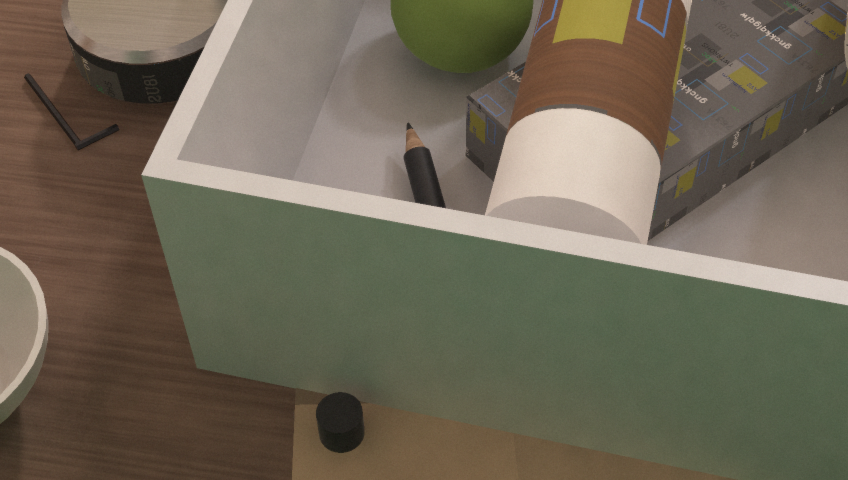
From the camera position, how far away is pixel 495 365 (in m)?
0.470

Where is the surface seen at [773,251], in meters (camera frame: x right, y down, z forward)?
(0.148, 0.005, 0.554)

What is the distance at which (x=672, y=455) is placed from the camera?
19.26 inches

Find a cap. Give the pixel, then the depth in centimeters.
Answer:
(340,422), 49.1 centimeters

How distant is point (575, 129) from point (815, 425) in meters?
0.132

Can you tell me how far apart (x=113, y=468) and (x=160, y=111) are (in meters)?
0.187

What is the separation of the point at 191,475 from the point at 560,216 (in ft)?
0.565

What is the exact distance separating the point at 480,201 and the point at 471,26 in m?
0.078

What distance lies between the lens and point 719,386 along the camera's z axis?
446mm

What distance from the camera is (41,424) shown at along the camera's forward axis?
0.511 m

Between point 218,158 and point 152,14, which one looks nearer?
point 218,158

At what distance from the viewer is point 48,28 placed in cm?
64.9

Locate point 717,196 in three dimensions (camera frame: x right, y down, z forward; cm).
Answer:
(12.9, -1.9, 57.3)

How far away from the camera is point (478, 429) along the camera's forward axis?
19.93 inches

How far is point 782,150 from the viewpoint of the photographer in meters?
0.588

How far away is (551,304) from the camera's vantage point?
43.2 cm

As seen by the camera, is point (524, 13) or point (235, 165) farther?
point (524, 13)
